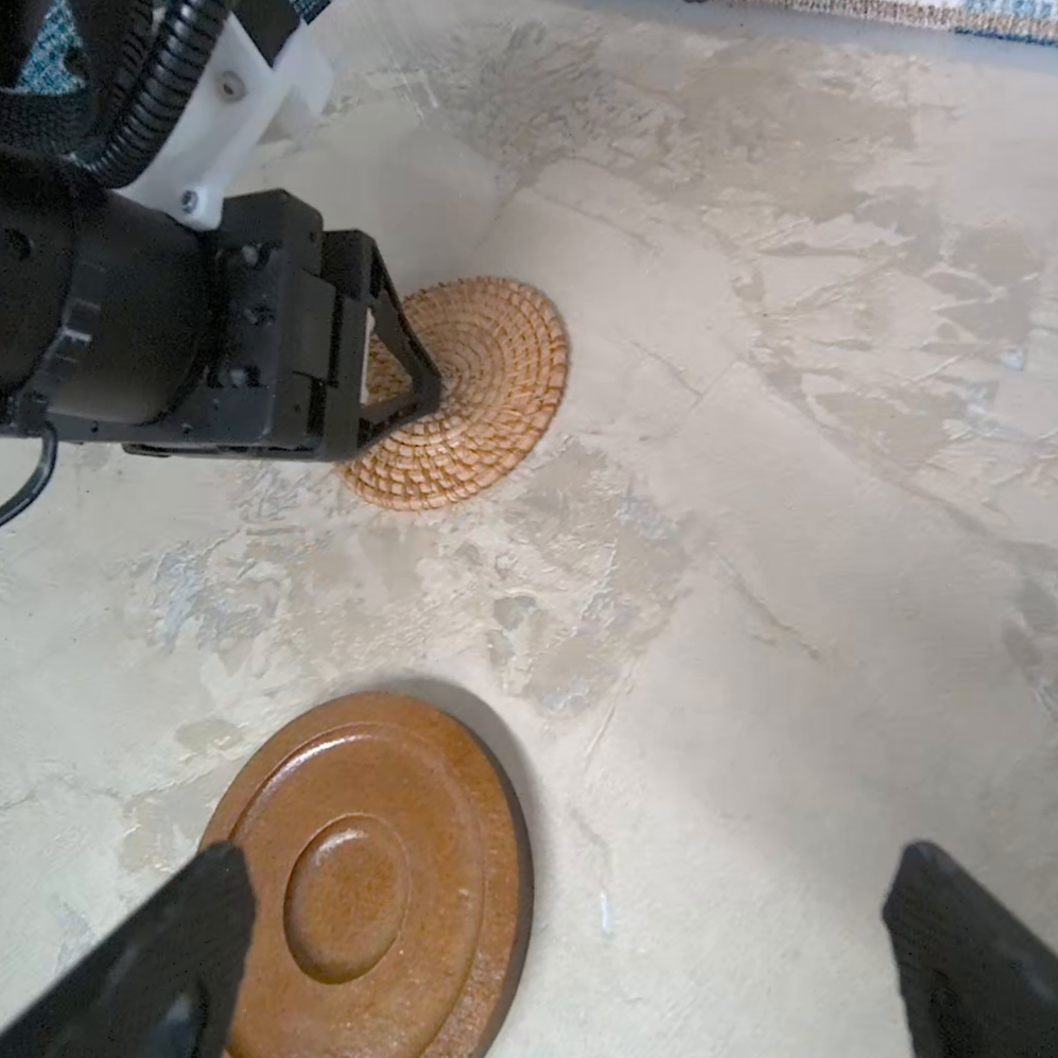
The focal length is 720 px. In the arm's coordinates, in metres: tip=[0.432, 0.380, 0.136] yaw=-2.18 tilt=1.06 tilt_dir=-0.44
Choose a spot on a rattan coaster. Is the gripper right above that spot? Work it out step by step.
Rattan coaster: at (486, 324)
Spot straight below the gripper: (687, 931)
Gap right in the picture ≈ -0.063 m
Gap up in the picture ≈ 0.207 m
Picture right, in the arm's axes = (cos(yaw), sin(yaw)) = (cos(-2.18), sin(-2.18)) = (-0.572, -0.820)
Picture up, in the arm's axes = (-sin(yaw), cos(yaw)) = (0.820, -0.572)
Move = gap right × picture right + gap up × picture up = -0.063 × (-0.572, -0.820) + 0.207 × (0.820, -0.572) = (0.206, -0.067) m
Target = tip + move = (0.432, 0.380) + (0.206, -0.067) = (0.638, 0.313) m
Distance to move = √(0.206² + (-0.067)²) = 0.217 m
Lined up (within 0.02 m)? 0.217 ≥ 0.02, so no
